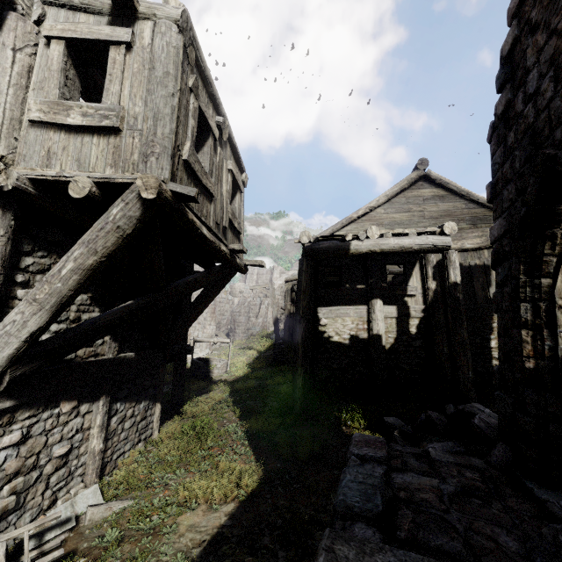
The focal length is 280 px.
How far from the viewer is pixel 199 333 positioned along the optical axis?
2275 cm

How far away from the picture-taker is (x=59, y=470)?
475 centimetres

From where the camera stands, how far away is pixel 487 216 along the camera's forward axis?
10.7 metres

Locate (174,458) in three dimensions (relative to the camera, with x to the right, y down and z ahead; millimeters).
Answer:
(-2401, 4002, 6324)

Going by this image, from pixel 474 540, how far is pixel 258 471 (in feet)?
12.9

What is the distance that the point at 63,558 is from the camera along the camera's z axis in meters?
3.92

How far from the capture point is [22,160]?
3822mm

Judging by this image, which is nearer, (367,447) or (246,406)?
(367,447)

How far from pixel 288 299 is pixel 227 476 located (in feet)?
51.8

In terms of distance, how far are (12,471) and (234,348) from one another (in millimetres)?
17658

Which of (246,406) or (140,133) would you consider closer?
(140,133)

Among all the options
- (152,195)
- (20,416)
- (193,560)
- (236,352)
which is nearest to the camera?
(152,195)

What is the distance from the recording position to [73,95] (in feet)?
13.8

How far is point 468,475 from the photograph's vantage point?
386 centimetres

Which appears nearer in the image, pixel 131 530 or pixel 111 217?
pixel 111 217

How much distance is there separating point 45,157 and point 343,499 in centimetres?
563

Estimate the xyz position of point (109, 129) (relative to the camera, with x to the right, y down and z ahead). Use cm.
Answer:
(-232, -205, 380)

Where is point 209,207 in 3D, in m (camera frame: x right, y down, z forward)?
(-1.41, -1.44, 5.52)

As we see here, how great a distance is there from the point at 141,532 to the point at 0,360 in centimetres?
328

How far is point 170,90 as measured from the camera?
12.6ft

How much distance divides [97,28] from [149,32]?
0.72 meters

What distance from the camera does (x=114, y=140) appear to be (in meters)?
3.80

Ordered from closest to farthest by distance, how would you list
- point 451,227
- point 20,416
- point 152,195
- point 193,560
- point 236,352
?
point 152,195
point 193,560
point 20,416
point 451,227
point 236,352
